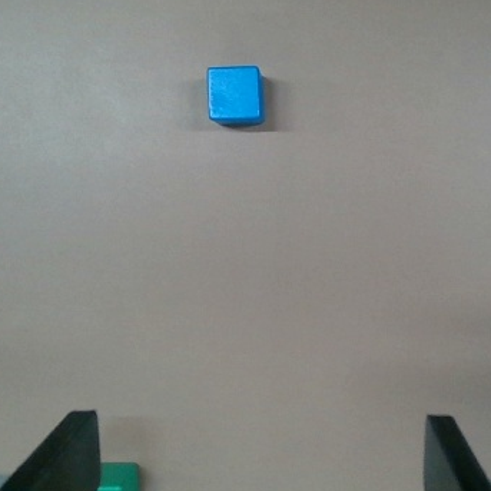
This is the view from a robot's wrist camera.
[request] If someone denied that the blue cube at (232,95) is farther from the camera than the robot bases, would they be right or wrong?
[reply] wrong
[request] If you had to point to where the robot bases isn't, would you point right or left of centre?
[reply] right
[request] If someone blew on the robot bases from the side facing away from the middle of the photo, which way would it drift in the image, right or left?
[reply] right
